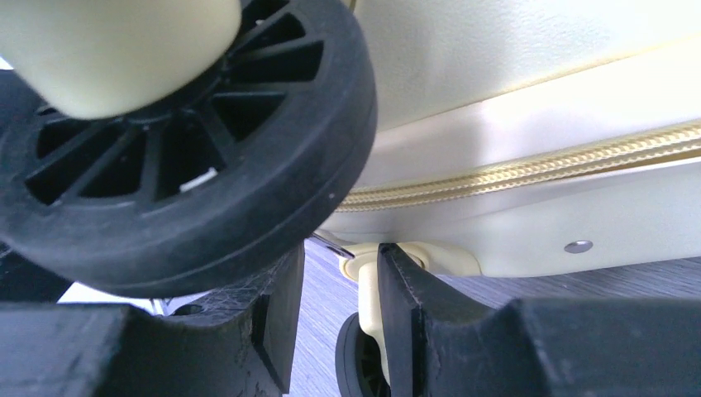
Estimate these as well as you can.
If the gripper ignored the item closer to the image's bottom edge, which of the caster wheel near [215, 211] or the zipper near [663, 145] would it pick?
The zipper.

In the picture, if the zipper near [663, 145] slid a little to the right, would the sideways gap between the zipper near [663, 145] and the caster wheel near [215, 211] widen?
Yes.

If a tape measure were stretched from the zipper near [663, 145] to the caster wheel near [215, 211], which way would it unroll in the image, right or left?
Left.

Under the rule 'ignore the zipper near [663, 145] unless it is the farther of it and the caster wheel near [215, 211] from the lens', is the zipper near [663, 145] ignored?
No.

